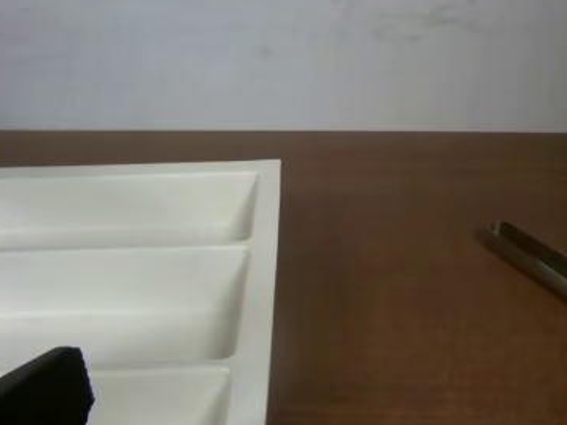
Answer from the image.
- z offset the point at (183, 44) from the point at (121, 416) (cm): 32.5
- more distant: the point at (138, 239) or the point at (280, 121): point at (280, 121)
- estimated depth of the point at (213, 124) (cm): 63.8
- front-most of the point at (522, 199), the point at (522, 360): point at (522, 360)
